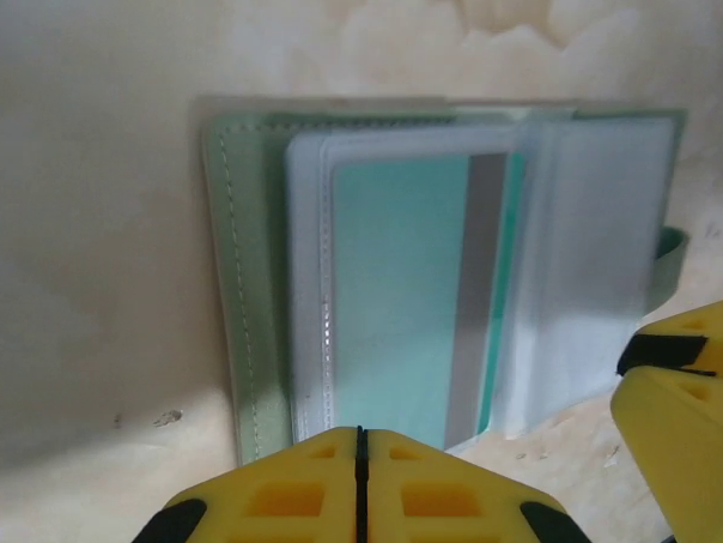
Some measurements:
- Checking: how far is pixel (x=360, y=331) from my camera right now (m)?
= 0.109
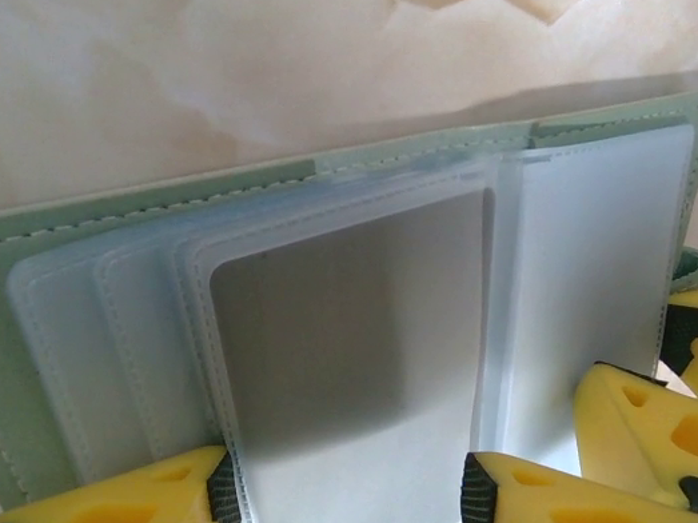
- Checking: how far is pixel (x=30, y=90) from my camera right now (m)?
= 0.067
